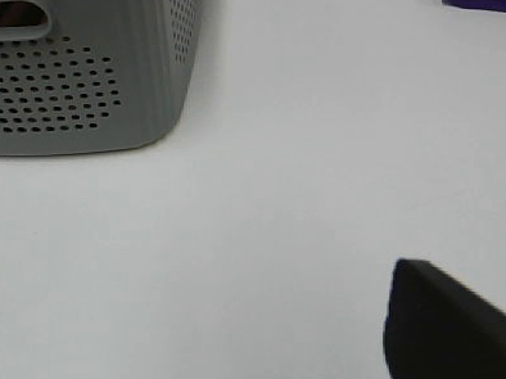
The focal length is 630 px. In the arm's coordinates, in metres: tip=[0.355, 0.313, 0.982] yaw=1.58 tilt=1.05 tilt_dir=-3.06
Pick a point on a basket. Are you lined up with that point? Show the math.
Basket: pixel (93, 79)
Where the gripper would land, going straight down: below the image
Offset right in the image ≈ -0.079 m
Offset up in the image ≈ 0.238 m
Image right, in the arm's axes = (cos(yaw), sin(yaw)) = (cos(1.58), sin(1.58)) = (-0.009, 1.000)
Image up, in the arm's axes = (-sin(yaw), cos(yaw)) = (-1.000, -0.009)
Move = offset right × image right + offset up × image up = -0.079 × (-0.009, 1.000) + 0.238 × (-1.000, -0.009) = (-0.237, -0.081) m
Goal = tip + move = (0.355, 0.313) + (-0.237, -0.081) = (0.118, 0.232) m
Distance to move = √((-0.237)² + (-0.081)²) = 0.250 m
Lined up (within 0.02 m)? 0.250 ≥ 0.02, so no
